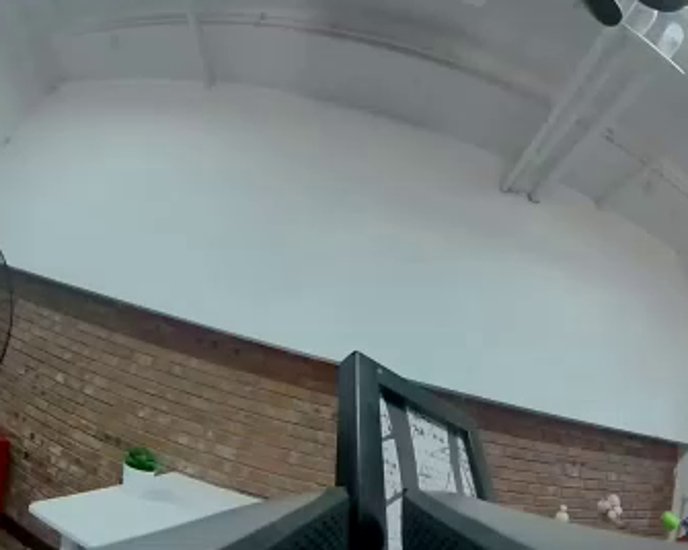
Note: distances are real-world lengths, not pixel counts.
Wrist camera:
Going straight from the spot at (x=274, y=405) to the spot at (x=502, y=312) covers 1.22 m.
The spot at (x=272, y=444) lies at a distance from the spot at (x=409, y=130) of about 2.01 m.
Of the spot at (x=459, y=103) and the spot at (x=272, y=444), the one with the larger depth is the spot at (x=459, y=103).
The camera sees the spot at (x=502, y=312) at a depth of 1.47 m.
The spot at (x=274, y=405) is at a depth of 1.30 m.
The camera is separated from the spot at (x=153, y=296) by 1.35 m.
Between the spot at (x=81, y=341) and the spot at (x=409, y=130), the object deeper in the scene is the spot at (x=409, y=130).
